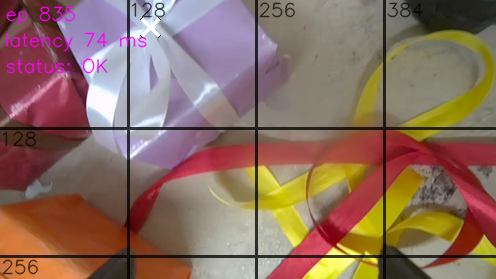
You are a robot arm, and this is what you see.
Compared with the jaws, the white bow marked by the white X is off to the left.
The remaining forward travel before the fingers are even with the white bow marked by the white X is five inches.
